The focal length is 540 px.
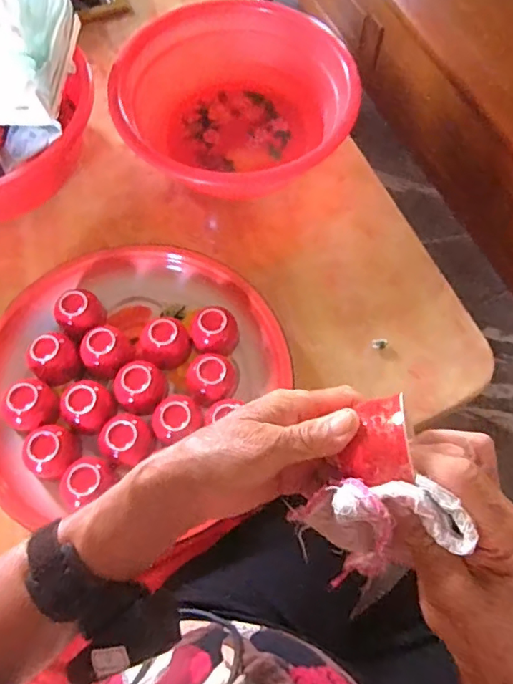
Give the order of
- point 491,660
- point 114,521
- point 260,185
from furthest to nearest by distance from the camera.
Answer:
1. point 260,185
2. point 114,521
3. point 491,660

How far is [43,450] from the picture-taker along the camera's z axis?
1.832 feet

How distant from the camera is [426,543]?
26.6 centimetres

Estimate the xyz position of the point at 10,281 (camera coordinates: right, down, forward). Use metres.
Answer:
(-0.301, -0.074, 0.670)

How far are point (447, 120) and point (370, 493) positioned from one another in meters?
1.20

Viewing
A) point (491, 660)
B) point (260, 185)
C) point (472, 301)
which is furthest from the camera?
point (472, 301)

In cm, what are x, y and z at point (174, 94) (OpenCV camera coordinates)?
(-11.3, -34.1, 75.2)

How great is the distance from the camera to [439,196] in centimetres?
134.7

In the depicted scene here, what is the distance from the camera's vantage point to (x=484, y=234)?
1217mm

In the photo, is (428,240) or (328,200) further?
(428,240)

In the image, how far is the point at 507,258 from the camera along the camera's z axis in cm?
117.3

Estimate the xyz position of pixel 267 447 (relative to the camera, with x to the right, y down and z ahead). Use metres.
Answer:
(0.006, 0.055, 0.286)

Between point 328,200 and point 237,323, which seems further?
point 328,200

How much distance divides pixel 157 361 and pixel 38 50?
36.0 centimetres

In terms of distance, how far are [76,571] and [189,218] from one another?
0.48 metres

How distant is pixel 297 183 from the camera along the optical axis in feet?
2.44

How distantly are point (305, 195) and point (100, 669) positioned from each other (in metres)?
0.59

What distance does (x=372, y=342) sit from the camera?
2.076 ft

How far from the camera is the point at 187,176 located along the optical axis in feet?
2.15

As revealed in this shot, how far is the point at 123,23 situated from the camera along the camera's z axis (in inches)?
33.43

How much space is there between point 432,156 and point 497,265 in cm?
32.2

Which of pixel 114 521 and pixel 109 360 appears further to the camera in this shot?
pixel 109 360

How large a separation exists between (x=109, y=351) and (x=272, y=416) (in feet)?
1.11
